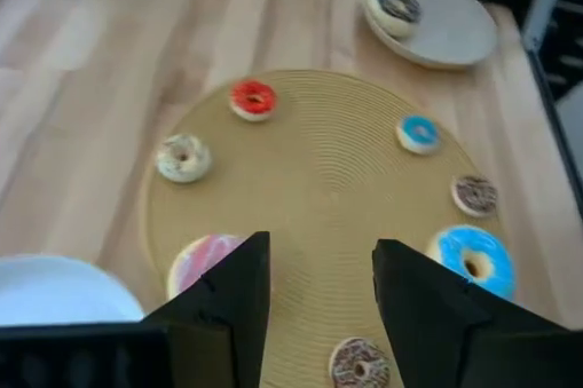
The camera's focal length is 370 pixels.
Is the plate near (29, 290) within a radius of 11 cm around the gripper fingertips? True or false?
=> false
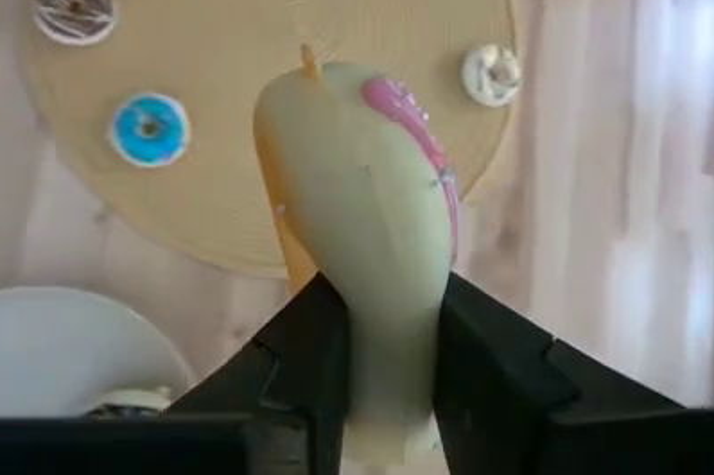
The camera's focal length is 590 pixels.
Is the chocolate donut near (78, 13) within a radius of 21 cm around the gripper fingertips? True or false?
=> false
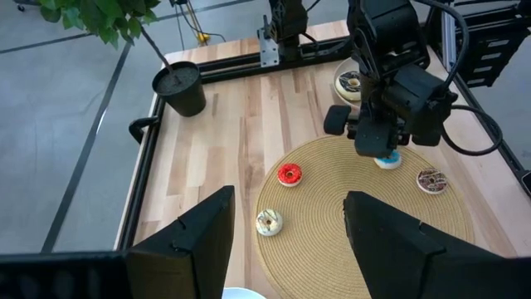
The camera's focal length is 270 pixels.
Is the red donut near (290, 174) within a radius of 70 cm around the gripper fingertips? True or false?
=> true
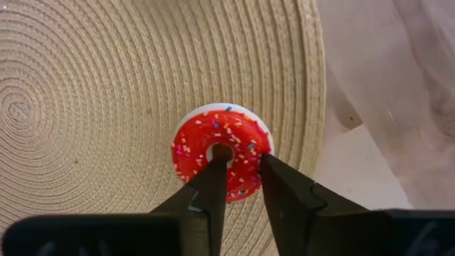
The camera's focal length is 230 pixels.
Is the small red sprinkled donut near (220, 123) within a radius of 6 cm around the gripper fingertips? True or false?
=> true
